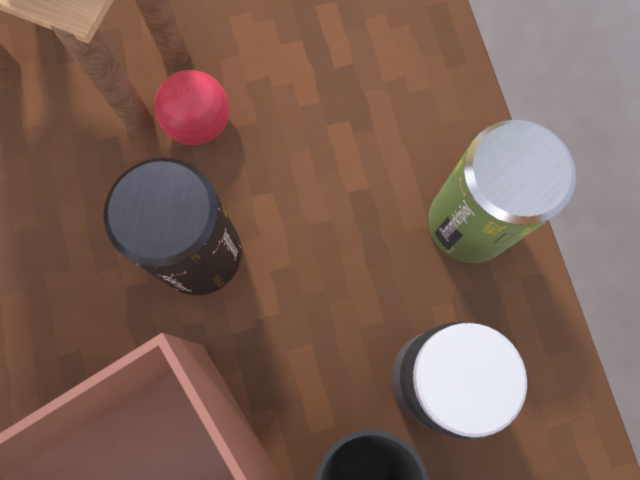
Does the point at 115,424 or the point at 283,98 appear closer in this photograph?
the point at 115,424

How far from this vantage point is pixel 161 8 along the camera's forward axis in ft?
1.370

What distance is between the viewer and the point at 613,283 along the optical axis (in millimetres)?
885

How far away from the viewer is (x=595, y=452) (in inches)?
16.50

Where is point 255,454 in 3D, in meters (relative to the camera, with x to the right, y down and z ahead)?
(-0.041, 0.137, 0.371)

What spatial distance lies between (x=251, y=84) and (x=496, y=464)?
1.153 feet

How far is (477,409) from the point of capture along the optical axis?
0.330 m

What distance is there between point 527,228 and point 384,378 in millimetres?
158

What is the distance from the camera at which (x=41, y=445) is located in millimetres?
380

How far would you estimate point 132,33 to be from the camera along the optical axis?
49.6cm

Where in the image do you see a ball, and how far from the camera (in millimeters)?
[191,107], 422 millimeters

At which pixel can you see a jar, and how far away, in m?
(460, 380), 0.334 m

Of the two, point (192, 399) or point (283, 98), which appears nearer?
point (192, 399)

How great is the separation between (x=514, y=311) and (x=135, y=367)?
0.277m

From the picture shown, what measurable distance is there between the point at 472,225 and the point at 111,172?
0.937ft

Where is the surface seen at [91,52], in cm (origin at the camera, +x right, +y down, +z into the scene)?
(-14.1, -11.6, 35.8)

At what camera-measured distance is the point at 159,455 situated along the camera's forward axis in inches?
16.27

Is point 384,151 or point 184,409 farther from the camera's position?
point 384,151

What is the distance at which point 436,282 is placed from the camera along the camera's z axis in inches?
17.61
